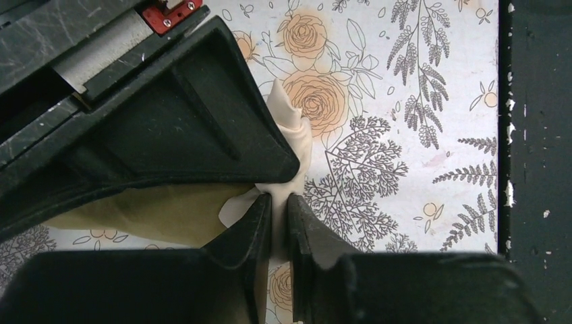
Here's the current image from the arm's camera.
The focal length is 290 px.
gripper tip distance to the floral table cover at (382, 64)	3.9 in.
